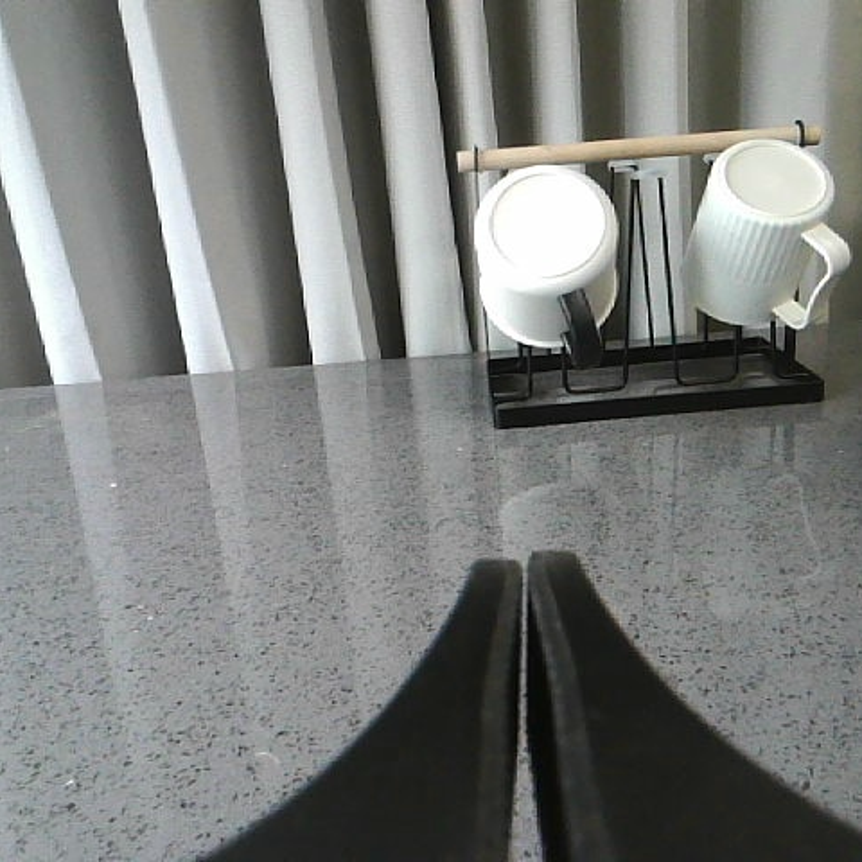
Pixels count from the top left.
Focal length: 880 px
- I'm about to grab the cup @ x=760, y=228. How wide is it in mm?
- 96mm
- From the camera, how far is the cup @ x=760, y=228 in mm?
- 528mm
